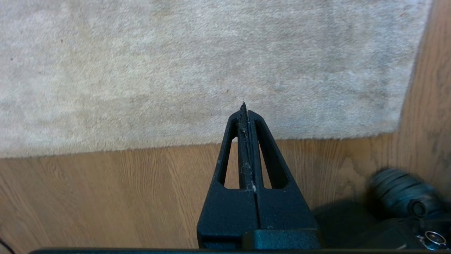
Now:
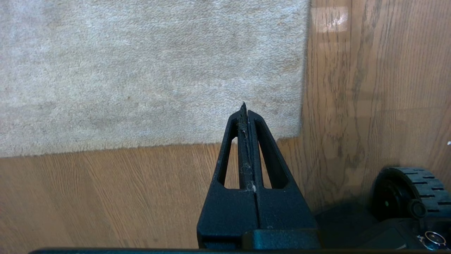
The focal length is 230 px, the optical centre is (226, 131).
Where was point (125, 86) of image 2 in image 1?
[225, 79]
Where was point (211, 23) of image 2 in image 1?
[328, 14]
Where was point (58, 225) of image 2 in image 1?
[127, 223]
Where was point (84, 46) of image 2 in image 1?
[189, 36]
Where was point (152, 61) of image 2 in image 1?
[259, 53]
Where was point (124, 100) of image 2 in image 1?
[222, 93]
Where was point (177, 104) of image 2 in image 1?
[278, 98]
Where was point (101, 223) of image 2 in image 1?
[172, 220]
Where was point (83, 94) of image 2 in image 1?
[180, 87]
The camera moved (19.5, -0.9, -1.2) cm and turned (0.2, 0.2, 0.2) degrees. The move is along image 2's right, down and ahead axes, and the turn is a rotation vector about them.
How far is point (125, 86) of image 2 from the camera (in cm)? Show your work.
In image 1: (225, 79)
Lens distortion: small
Without the rotation = (225, 79) rotated by (-0.2, -0.2, -0.2) degrees = (224, 80)
Shift in x = 224 − 125 = 99 px
Pixels from centre = 224 − 226 = -2 px
Depth = (focal length × move right − pixels from centre × move ahead) / shift = (230 × 19.5 − (-2) × (-1.2)) / 99 = (4485 − 2.4) / 99 = 4482.6 / 99 = 45.3 cm
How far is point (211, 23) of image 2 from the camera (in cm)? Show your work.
In image 1: (328, 14)
Lens distortion: small
Without the rotation = (328, 14) rotated by (-0.2, -0.2, -0.2) degrees = (326, 15)
Shift in x = 326 − 211 = 115 px
Pixels from centre = 326 − 226 = 100 px
Depth = (focal length × move right − pixels from centre × move ahead) / shift = (230 × 19.5 − 100 × (-1.2)) / 115 = (4485 − (-120)) / 115 = 4605 / 115 = 40.0 cm
